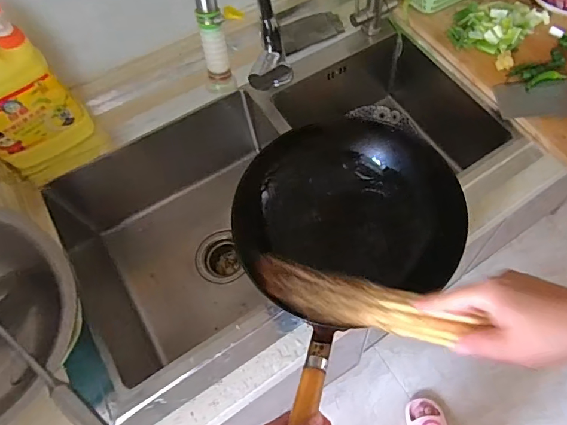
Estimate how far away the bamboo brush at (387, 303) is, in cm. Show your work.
Edges: (258, 267), (487, 326)
Physical size across the line of sight ~ 25.8 cm
Apparent size = sqrt((487 - 258)**2 + (326 - 267)**2) = 236 px
Focal length ~ 430 px
Depth = focal length * physical size / apparent size = 430 * 25.8 / 236 = 47.0 cm
